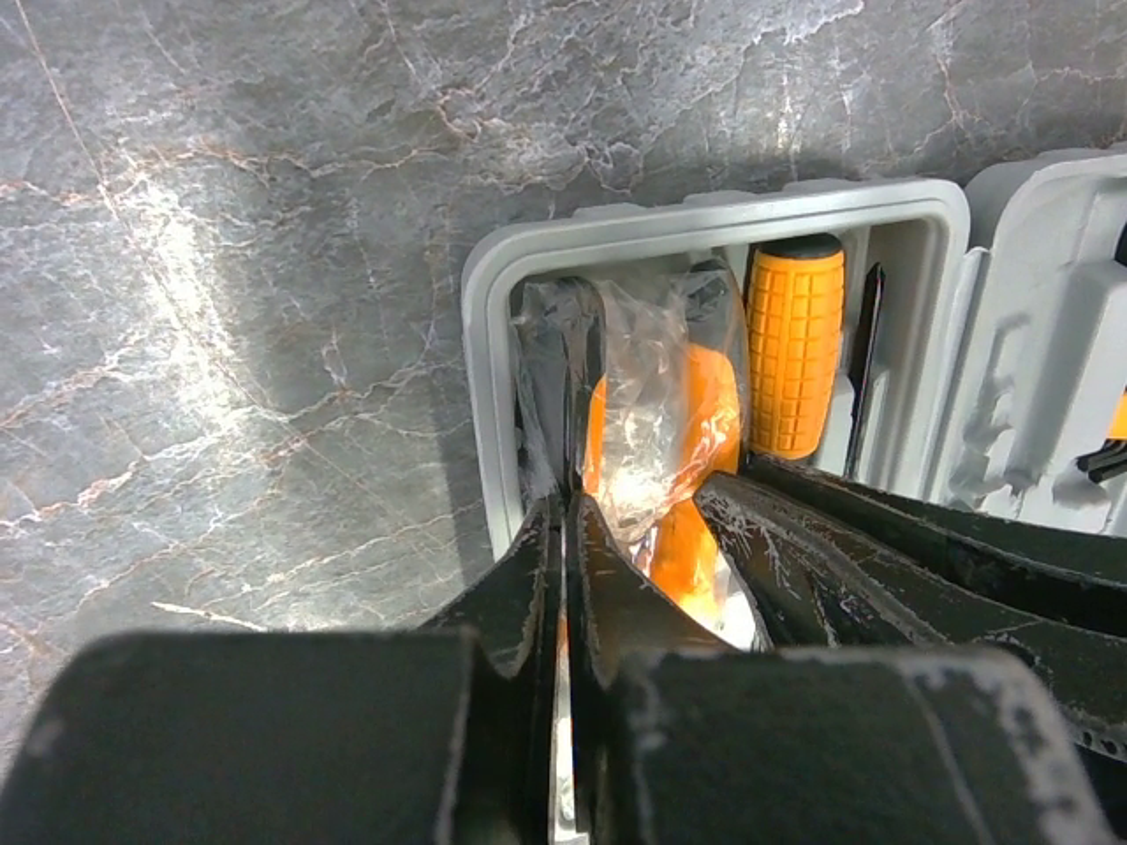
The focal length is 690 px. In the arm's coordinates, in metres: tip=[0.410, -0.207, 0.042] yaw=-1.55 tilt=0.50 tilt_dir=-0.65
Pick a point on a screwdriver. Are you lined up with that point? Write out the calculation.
Screwdriver: pixel (796, 286)
Going straight down, the gripper lands at: (547, 486)
Gap right in the picture ≈ 0.059 m
Gap up in the picture ≈ 0.042 m
Picture right, in the arm's axes = (cos(yaw), sin(yaw)) = (cos(-1.55), sin(-1.55)) = (0.021, -1.000)
Picture up, in the arm's axes = (-sin(yaw), cos(yaw)) = (1.000, 0.021)
Move = gap right × picture right + gap up × picture up = 0.059 × (0.021, -1.000) + 0.042 × (1.000, 0.021) = (0.043, -0.058) m
Goal = tip + move = (0.410, -0.207) + (0.043, -0.058) = (0.453, -0.265) m
Distance to move = √(0.043² + (-0.058)²) = 0.072 m
Lined up (within 0.02 m)? 0.072 ≥ 0.02, so no
